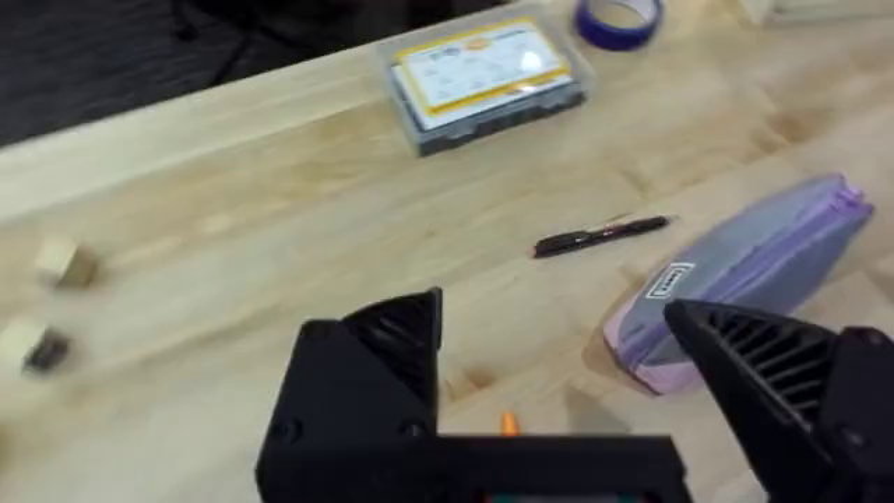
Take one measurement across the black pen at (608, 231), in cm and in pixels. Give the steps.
Real span: about 12.6 cm
Edges: (533, 251), (665, 217)
Span in pixels = sqrt((665 - 533)^2 + (251 - 217)^2) = 136 px
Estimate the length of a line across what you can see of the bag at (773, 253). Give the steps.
Real span: about 20.9 cm
Edges: (620, 364), (859, 191)
Span in pixels = sqrt((859 - 620)^2 + (364 - 191)^2) = 295 px
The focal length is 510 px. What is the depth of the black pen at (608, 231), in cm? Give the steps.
Depth = focal length * real span / span in pixels = 510 * 12.6 / 136 = 47.2 cm
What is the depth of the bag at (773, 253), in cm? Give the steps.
Depth = focal length * real span / span in pixels = 510 * 20.9 / 295 = 36.1 cm
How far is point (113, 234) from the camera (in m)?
0.456
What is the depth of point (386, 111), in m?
0.515
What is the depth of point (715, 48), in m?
0.556
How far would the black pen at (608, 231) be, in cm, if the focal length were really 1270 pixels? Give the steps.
Depth = focal length * real span / span in pixels = 1270 * 12.6 / 136 = 117.7 cm
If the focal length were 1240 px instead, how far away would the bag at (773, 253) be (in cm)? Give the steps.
Depth = focal length * real span / span in pixels = 1240 * 20.9 / 295 = 87.9 cm
